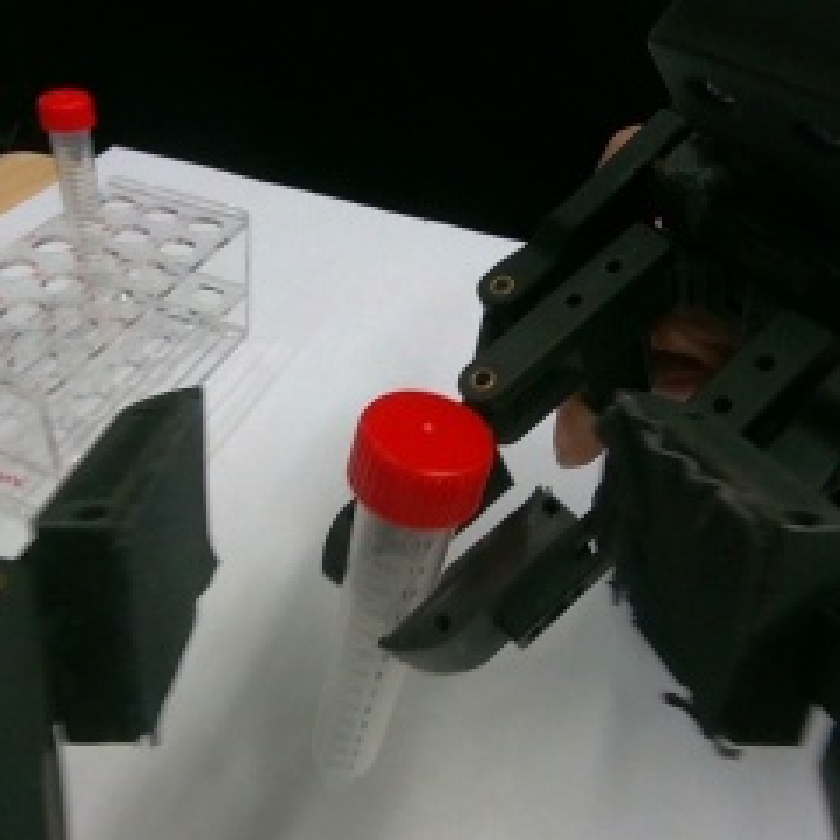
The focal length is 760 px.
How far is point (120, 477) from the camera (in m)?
0.082
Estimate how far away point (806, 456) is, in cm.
11.9
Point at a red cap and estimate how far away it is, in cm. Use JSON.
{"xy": [421, 463], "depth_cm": 11.0}
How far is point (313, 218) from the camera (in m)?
0.521
